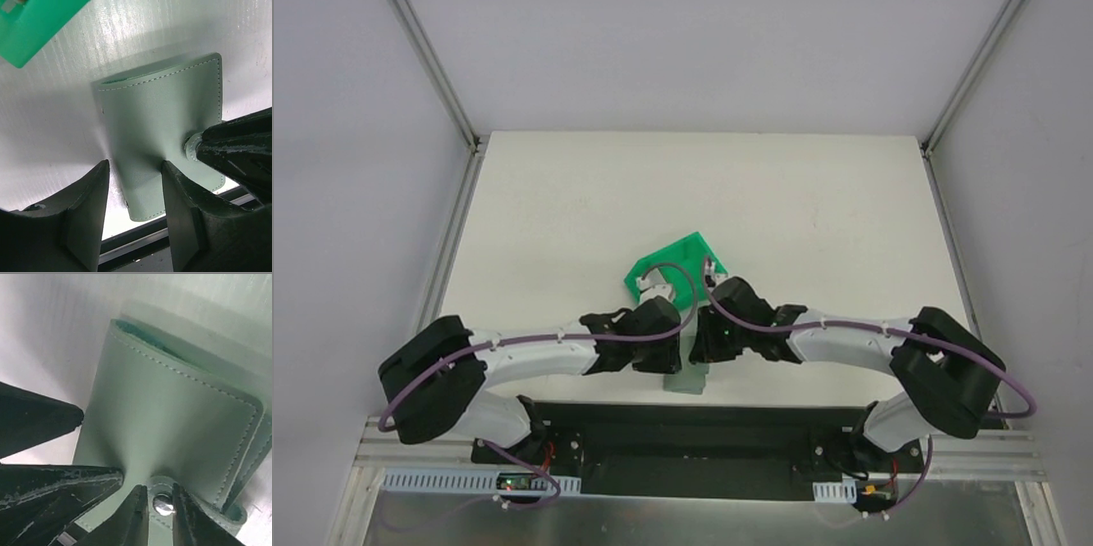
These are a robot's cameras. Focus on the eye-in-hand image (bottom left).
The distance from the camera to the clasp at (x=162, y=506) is 0.167m.
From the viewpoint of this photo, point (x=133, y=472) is 0.175m away.
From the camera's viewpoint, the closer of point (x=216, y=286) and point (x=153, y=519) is point (x=216, y=286).
